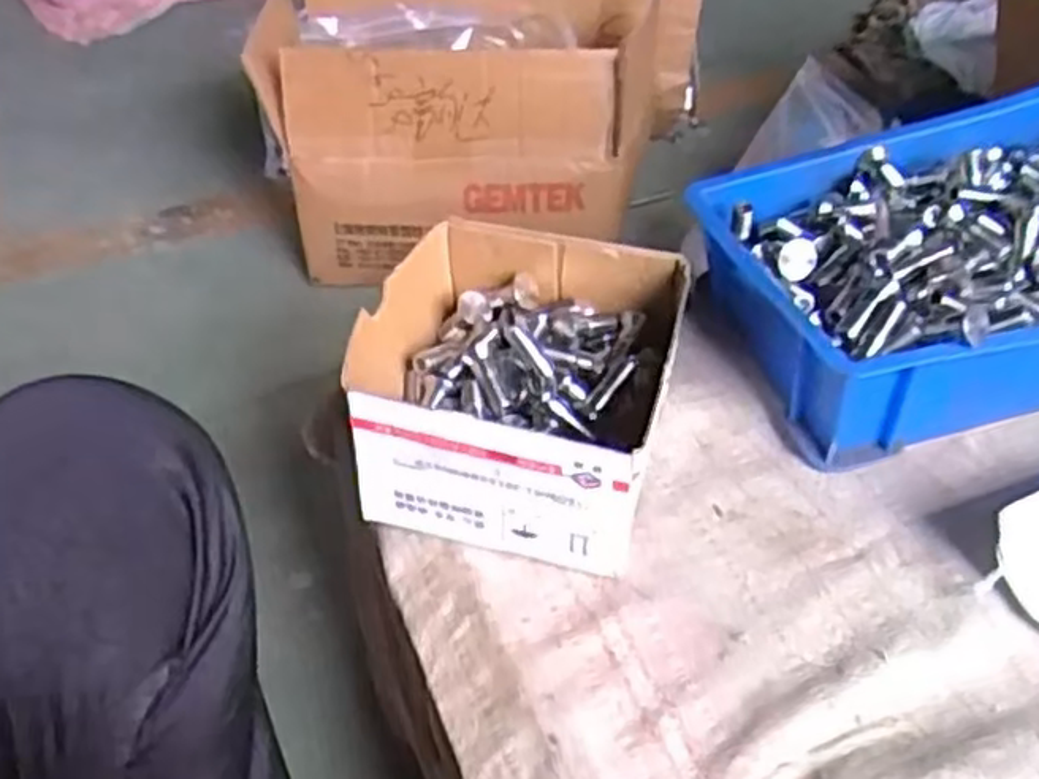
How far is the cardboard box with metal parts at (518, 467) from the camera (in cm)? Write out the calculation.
Edges: (536, 230), (464, 543)
Actual size: about 15.7 cm
Size in the image = sqrt((536 - 464)^2 + (543 - 230)^2) = 321 px
Focal length: about 990 px
Distance = focal length * actual size / size in the image = 990 * 15.7 / 321 = 48.4 cm
